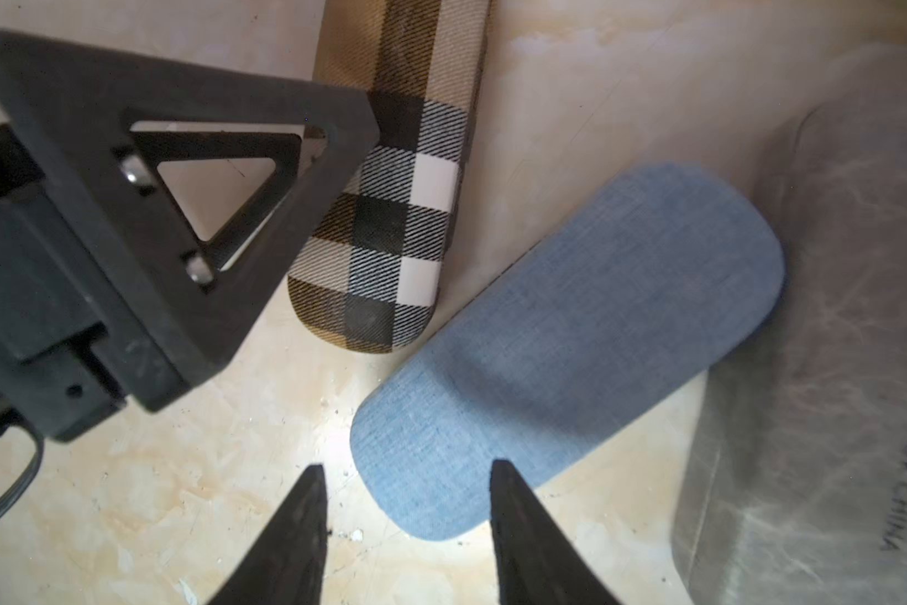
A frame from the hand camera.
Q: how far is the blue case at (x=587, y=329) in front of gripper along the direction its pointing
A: 3.7 cm
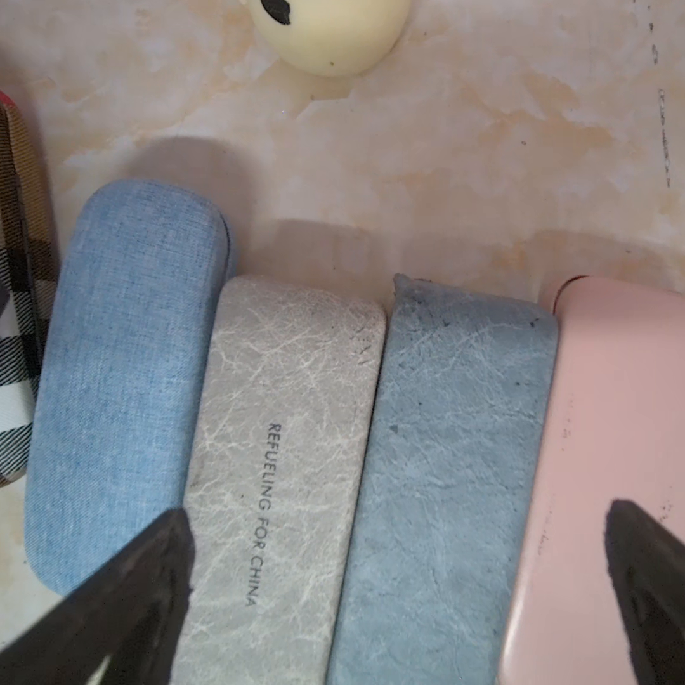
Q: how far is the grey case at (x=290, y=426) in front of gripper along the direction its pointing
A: 6.7 cm
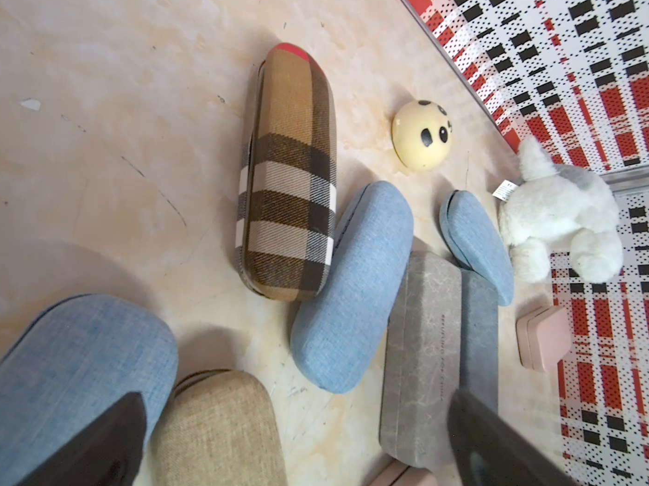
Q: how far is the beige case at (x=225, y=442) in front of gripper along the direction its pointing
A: 2.4 cm
